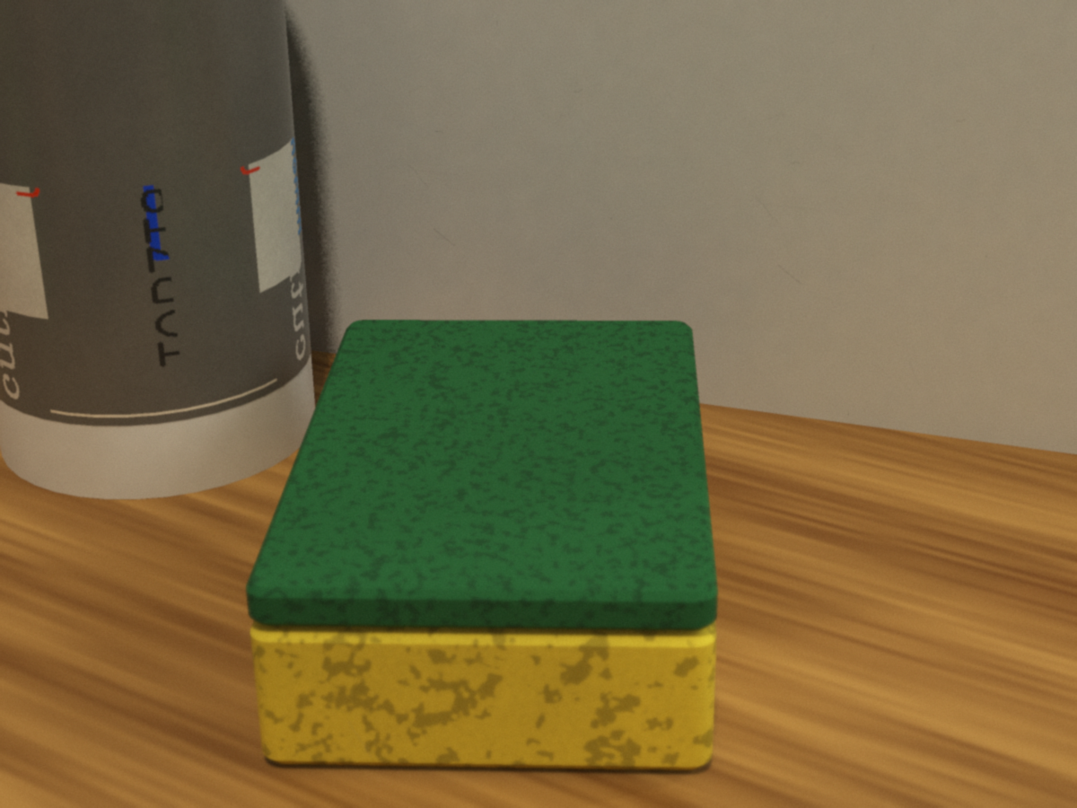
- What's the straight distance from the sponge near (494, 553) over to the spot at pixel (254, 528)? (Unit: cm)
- 8.2 centimeters
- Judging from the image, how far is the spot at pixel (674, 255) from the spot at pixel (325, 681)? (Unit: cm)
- 13.7 centimeters
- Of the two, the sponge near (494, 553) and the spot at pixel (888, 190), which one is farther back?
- the spot at pixel (888, 190)
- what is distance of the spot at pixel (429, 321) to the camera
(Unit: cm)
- 31.3 centimeters
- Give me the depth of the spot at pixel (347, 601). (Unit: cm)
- 22.6 centimeters
